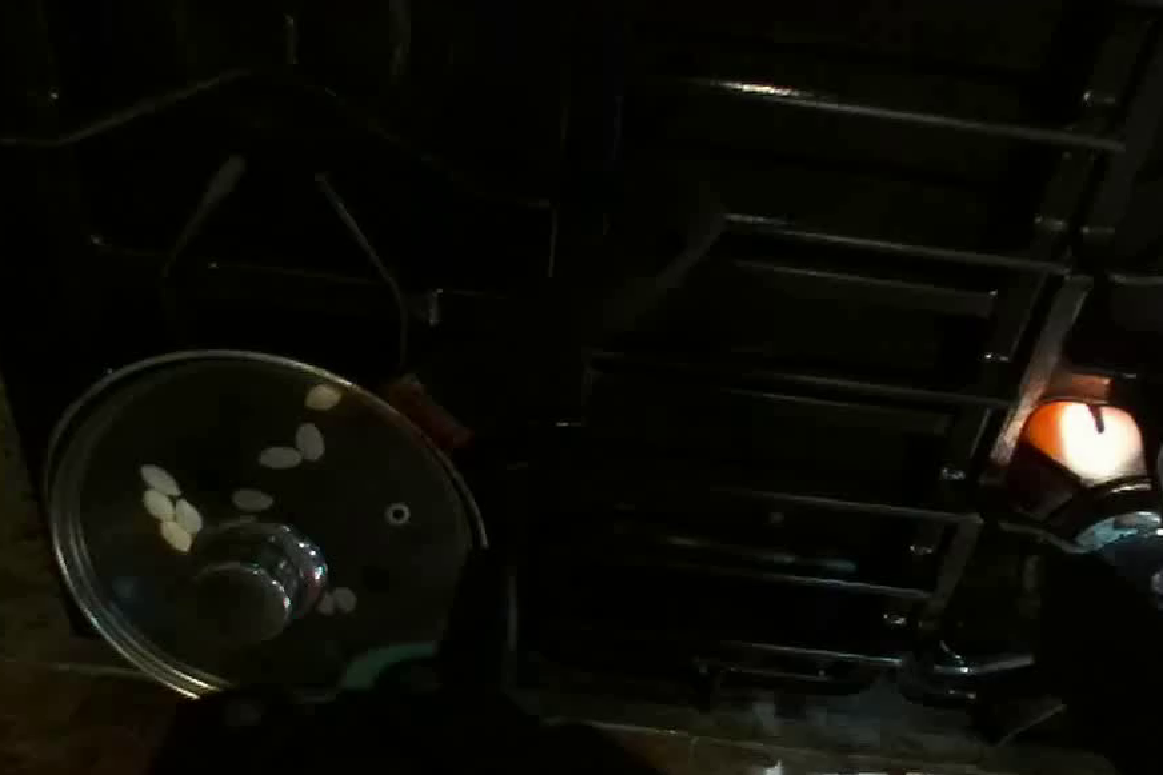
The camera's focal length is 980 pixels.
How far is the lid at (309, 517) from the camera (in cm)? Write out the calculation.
Real size ≈ 19.5 cm
Endpoints: (49, 531), (474, 509)
Size in pixels = √((474 − 49)² + (531 − 509)²) = 426 px
Distance = focal length × real size / size in pixels = 980 × 19.5 / 426 = 44.9 cm
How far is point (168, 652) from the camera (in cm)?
48.6
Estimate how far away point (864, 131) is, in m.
0.395
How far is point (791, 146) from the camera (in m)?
0.400
